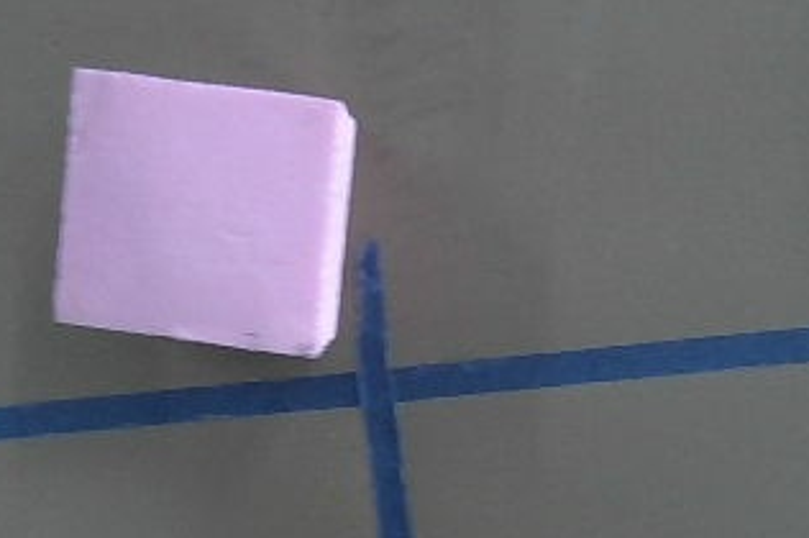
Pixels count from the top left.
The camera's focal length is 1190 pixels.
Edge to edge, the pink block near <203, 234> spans 6.6cm.
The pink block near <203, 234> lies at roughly 27.5cm from the camera.
